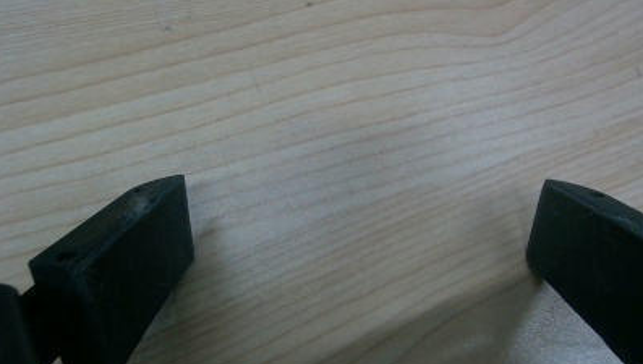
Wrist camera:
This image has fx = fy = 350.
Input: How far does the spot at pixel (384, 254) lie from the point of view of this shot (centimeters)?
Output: I'd estimate 10.2 cm.
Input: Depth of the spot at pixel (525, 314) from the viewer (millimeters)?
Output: About 95 mm.
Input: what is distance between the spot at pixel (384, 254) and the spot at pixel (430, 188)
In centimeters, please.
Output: It's about 2.6 cm.
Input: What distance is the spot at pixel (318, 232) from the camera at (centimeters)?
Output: Somewhere near 10.4 cm.
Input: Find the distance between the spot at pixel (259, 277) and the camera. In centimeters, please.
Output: Its depth is about 9.9 cm.
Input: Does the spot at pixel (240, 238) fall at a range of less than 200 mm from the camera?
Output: Yes
